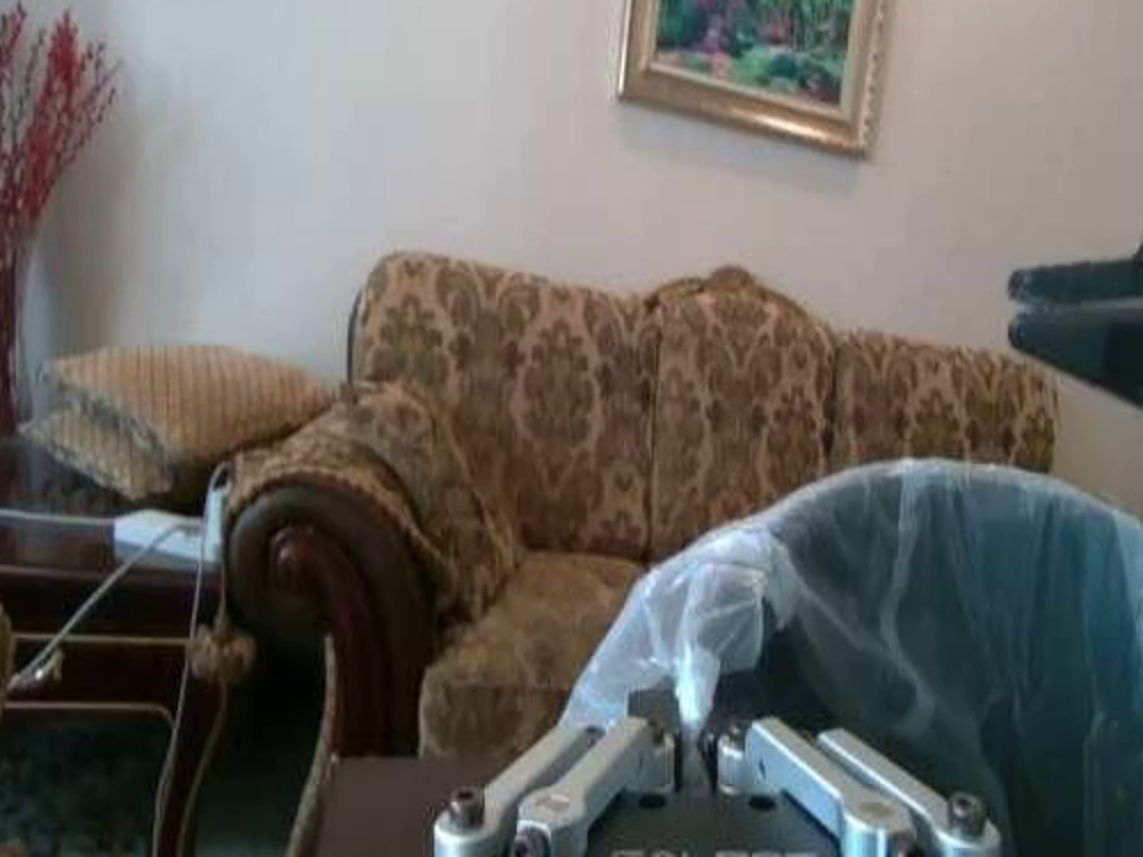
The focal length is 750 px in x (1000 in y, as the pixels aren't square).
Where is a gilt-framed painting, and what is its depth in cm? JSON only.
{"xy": [757, 3], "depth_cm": 222.6}
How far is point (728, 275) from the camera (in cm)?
222.7
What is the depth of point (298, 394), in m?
1.73
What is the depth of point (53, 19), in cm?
180.4
